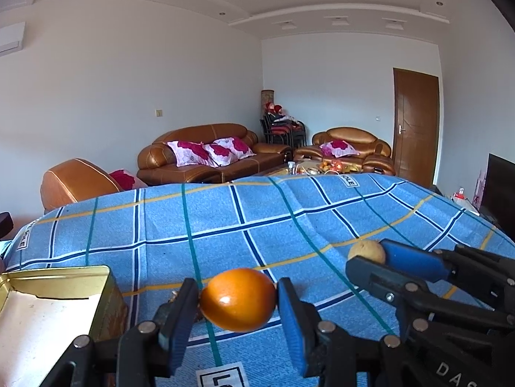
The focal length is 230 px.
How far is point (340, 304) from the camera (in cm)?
20.5
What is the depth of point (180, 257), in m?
0.28
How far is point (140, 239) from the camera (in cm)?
30.0
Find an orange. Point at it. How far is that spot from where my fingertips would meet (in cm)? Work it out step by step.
Where the fingertips would meet: at (236, 285), depth ≈ 13.1 cm
Orange: at (237, 299), depth ≈ 10.4 cm
Forward = object depth - fingertip depth = 10.4 - 13.1 = -2.7 cm
Right of the fingertips ≈ 0.1 cm
Down from the fingertips ≈ 0.0 cm
Total distance = sqrt(forward^2 + right^2 + down^2) = sqrt((-2.7)^2 + 0.1^2 + 0.0^2) = 2.7 cm
